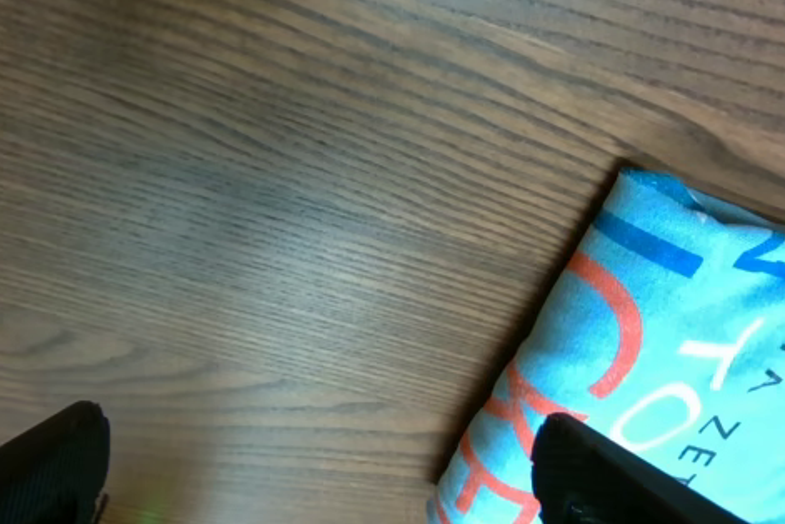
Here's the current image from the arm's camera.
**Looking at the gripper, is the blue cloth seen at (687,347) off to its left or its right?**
right

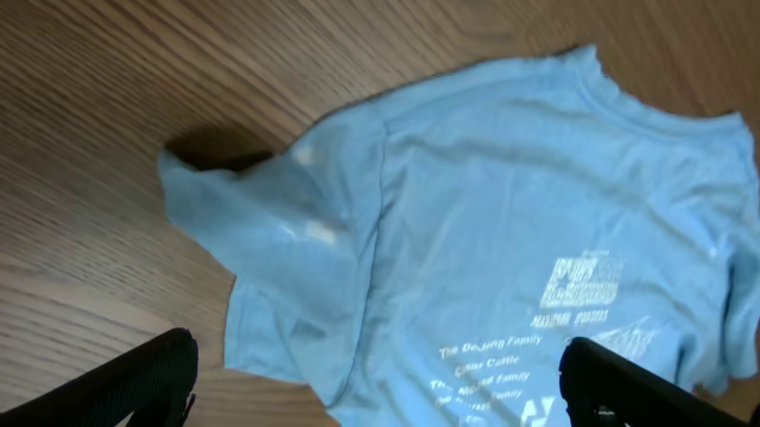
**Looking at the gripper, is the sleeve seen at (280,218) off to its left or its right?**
left

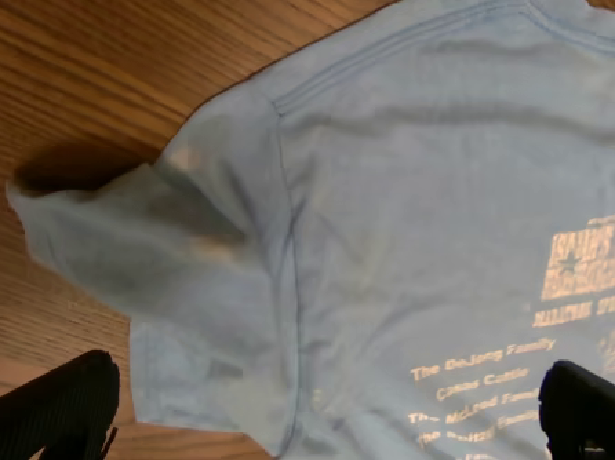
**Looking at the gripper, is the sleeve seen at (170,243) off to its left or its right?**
left

